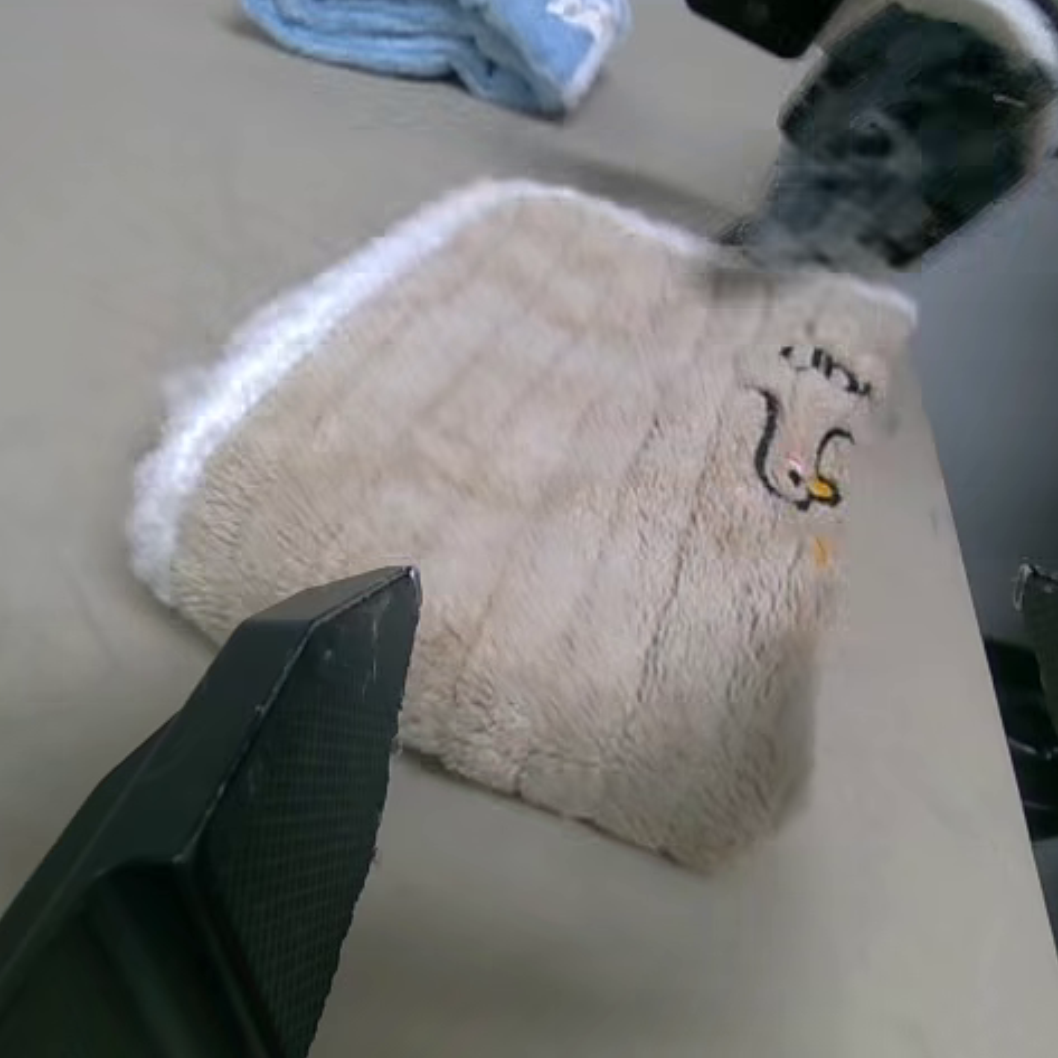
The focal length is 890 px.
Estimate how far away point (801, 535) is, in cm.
18.9
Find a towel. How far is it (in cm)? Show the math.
Location: (529, 48)
Endpoints: (294, 50), (609, 50)
Size in the image = 609 − 294 = 315 px
True size ≈ 13.0 cm
Distance from the camera = focal length × true size ÷ size in the image = 890 × 13.0 ÷ 315 = 36.7 cm
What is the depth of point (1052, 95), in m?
0.21
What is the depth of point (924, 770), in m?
0.16
